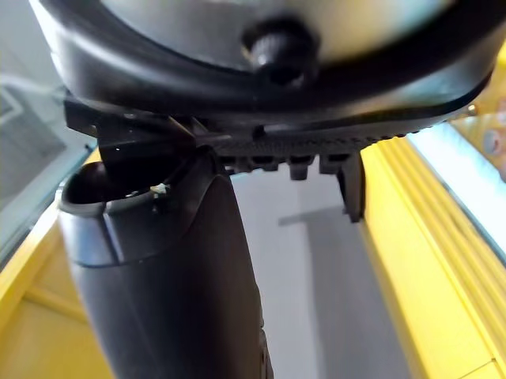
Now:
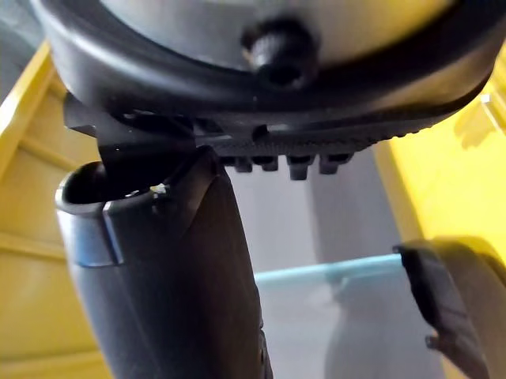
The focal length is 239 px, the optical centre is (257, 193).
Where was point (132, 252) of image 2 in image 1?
on the gripper
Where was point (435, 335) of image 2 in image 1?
out of view
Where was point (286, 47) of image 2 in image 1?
on the gripper
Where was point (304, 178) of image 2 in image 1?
on the gripper
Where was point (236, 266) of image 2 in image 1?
on the gripper
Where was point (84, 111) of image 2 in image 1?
on the gripper
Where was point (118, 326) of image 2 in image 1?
on the gripper
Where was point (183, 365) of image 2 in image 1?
on the gripper
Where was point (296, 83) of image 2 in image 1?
on the gripper
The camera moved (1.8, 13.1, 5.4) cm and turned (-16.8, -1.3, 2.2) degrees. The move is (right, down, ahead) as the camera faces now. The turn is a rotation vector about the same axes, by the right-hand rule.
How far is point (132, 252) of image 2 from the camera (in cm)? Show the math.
Match in image 1: it moves with the camera, so can't triangulate
Depth ≈ 5.6 cm
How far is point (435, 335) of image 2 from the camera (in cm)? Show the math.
Match in image 1: out of view, so can't triangulate
Depth ≈ 20.1 cm
